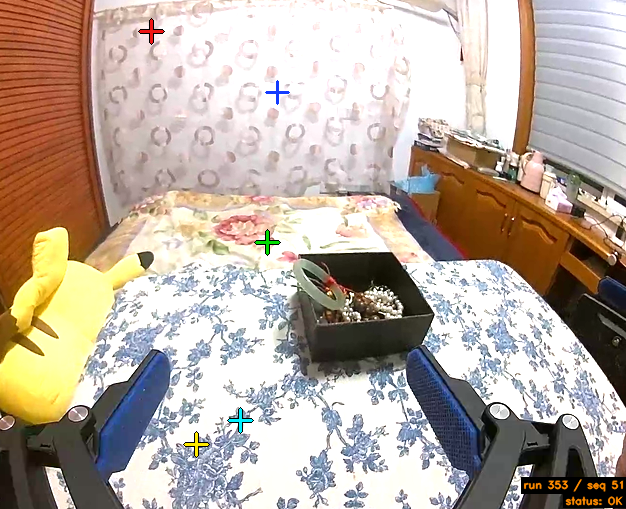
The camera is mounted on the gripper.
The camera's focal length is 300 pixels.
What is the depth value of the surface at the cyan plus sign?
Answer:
Approx. 22.5 centimeters
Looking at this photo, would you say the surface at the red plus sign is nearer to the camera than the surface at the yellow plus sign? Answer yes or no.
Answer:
No
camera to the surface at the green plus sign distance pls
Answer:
Approx. 109.1 centimeters
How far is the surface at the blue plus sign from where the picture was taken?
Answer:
Approx. 184.3 centimeters
